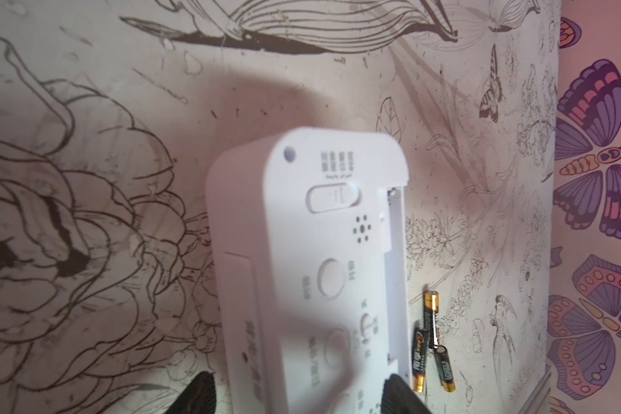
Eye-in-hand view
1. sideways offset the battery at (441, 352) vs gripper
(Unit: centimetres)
12.1 cm right
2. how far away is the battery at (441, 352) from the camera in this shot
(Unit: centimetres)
approximately 24.2 cm
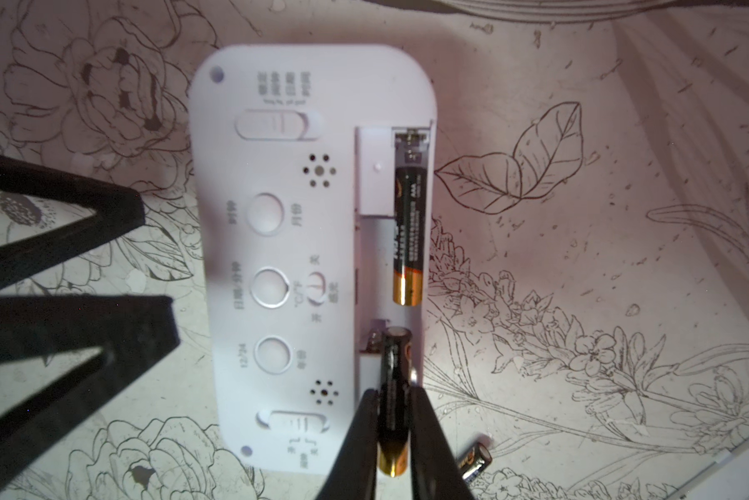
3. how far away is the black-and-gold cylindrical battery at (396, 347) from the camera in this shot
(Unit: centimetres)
approximately 8.8 cm
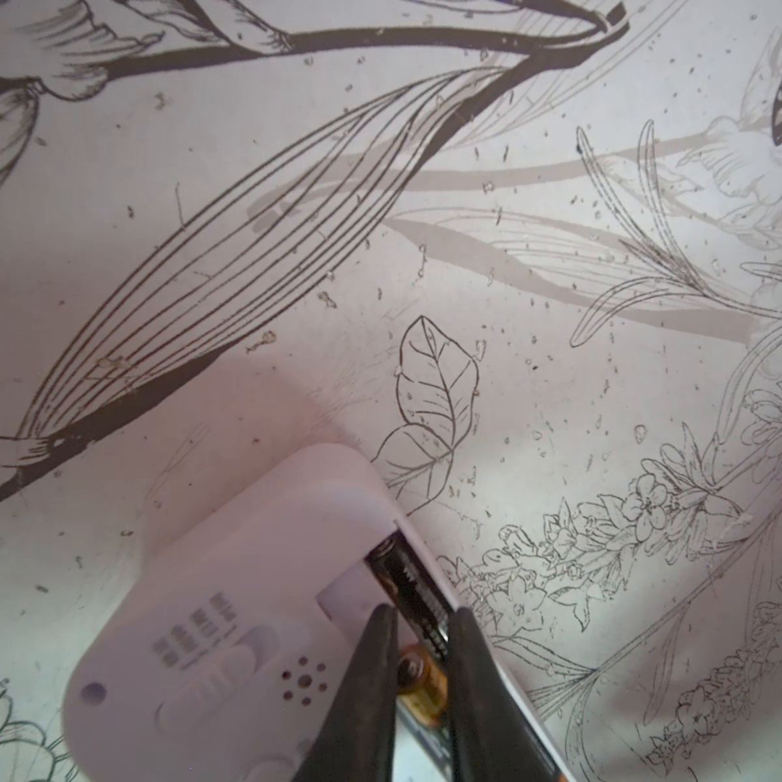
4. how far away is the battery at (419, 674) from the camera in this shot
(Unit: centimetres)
approximately 9.6 cm
